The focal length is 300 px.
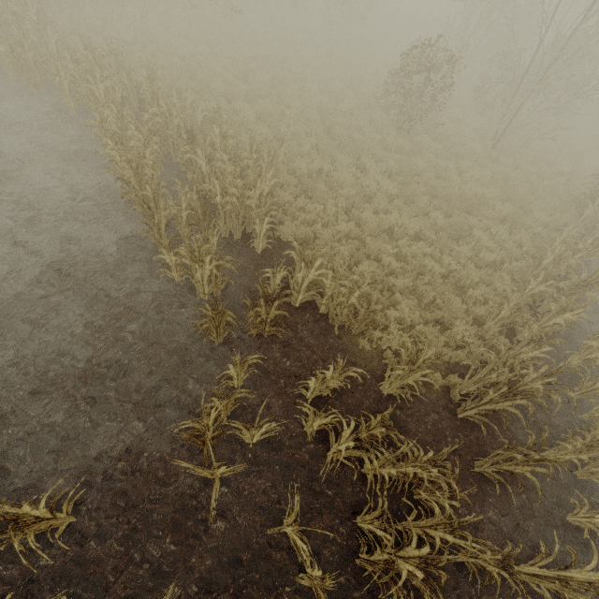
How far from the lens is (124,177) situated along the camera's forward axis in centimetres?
725

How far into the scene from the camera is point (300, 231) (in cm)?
820

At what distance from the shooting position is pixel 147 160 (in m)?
6.96

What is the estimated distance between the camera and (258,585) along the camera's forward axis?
4254mm

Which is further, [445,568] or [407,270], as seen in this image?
[407,270]

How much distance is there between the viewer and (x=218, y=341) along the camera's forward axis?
616cm

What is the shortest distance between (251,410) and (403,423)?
3022 millimetres

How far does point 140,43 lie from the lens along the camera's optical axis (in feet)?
43.1

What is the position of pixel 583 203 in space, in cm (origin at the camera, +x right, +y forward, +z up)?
(980, 1034, 331)

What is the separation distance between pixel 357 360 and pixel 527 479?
153 inches

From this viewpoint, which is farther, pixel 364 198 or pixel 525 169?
pixel 525 169

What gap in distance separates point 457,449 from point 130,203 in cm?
967

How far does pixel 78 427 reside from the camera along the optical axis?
4957 mm

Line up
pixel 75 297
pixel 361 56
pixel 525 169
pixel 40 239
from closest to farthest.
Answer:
pixel 75 297
pixel 40 239
pixel 525 169
pixel 361 56

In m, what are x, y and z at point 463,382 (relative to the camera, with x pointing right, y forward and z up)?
(3.48, 6.34, -1.75)

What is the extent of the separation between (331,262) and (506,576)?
20.8ft

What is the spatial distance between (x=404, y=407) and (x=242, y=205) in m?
5.73

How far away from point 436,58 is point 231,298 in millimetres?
12359

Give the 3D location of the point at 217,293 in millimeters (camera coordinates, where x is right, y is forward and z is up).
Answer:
(-1712, 6262, 127)

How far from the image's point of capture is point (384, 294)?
306 inches

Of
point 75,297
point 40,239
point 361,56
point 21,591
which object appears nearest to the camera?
point 21,591

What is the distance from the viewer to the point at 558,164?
13.3 meters
